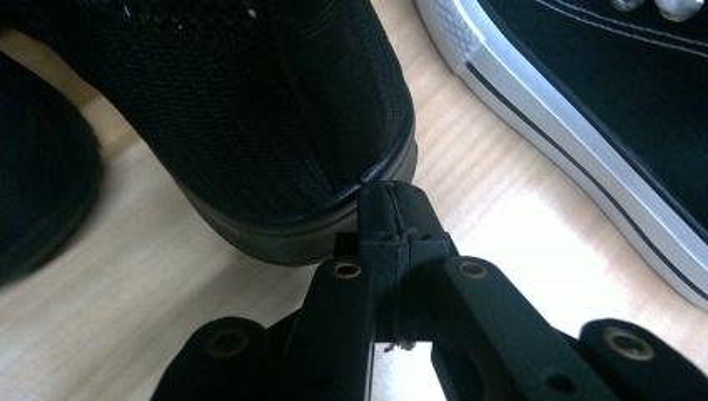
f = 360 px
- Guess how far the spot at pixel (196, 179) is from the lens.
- 10.4 cm
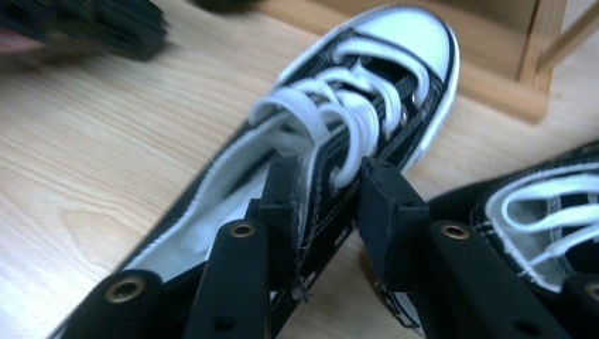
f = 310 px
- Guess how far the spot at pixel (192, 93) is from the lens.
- 19.9 cm
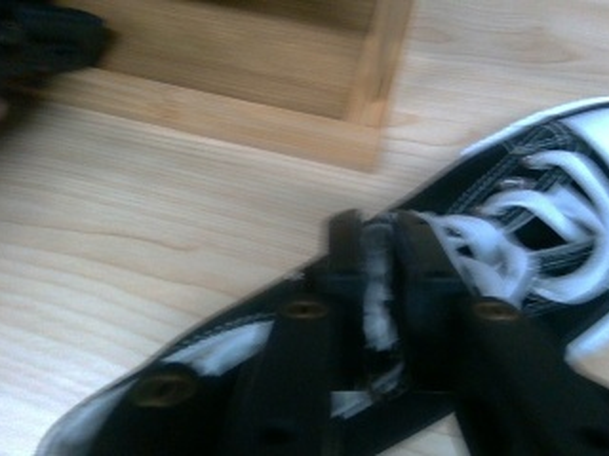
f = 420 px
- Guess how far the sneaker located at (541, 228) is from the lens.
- 13.1 cm
